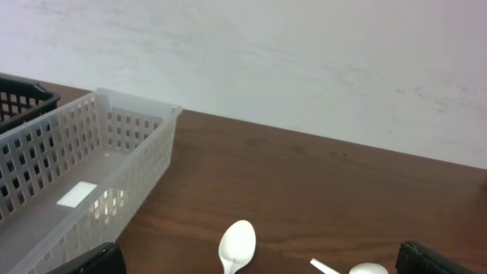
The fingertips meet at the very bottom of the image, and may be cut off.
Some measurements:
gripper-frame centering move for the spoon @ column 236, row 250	Left by 2.1 centimetres, down by 14.8 centimetres
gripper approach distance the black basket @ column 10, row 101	29.4 centimetres
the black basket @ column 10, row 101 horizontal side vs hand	Left
